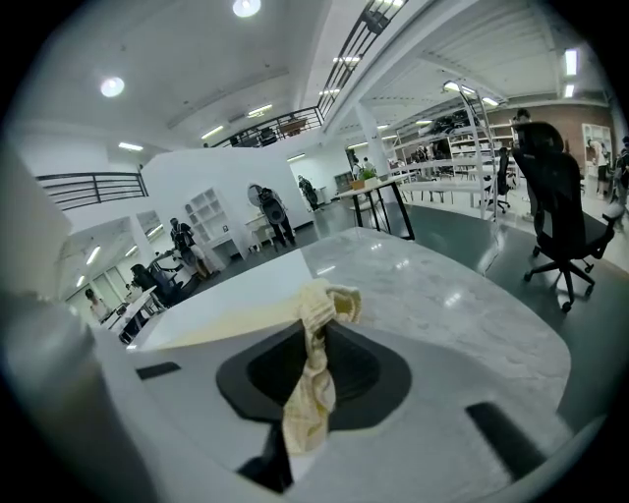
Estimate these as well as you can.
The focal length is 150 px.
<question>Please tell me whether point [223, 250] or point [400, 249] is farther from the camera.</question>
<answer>point [223, 250]</answer>
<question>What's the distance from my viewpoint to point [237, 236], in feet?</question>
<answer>about 11.4 ft</answer>
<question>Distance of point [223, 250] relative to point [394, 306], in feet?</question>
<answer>about 14.1 ft</answer>
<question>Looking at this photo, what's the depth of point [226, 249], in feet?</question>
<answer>about 12.3 ft</answer>
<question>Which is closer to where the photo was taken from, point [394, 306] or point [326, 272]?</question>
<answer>point [394, 306]</answer>
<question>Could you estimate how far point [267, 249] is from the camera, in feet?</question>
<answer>about 11.3 ft</answer>
